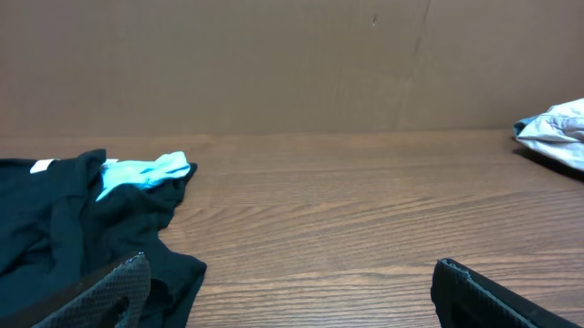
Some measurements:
Prompt: gripper to the black cloth at <67, 232>: go left or go right? Tell me briefly.
Response: It's left for the black cloth at <67, 232>.

Prompt: Would the gripper still be short of the black cloth at <67, 232> after advancing 40 cm in the direction it points? Answer yes or no.
Response: no

